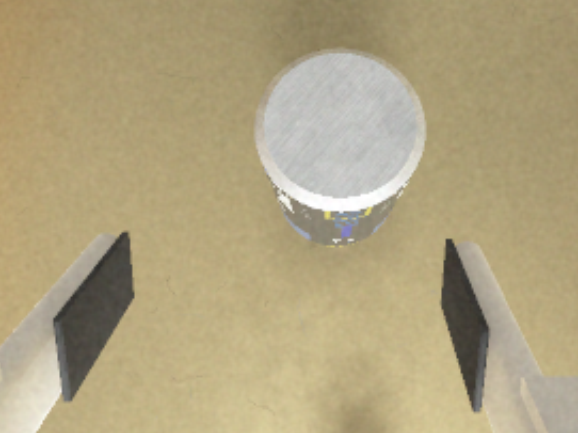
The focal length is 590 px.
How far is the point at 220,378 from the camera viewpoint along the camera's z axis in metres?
0.327

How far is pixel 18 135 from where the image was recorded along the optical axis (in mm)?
356

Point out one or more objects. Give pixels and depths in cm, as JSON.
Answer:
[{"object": "can", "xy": [340, 141], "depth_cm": 21.7}]

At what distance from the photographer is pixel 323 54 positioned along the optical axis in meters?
0.224

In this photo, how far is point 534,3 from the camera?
1.144ft

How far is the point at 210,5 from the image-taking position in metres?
0.362

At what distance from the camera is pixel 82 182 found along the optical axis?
0.349 metres
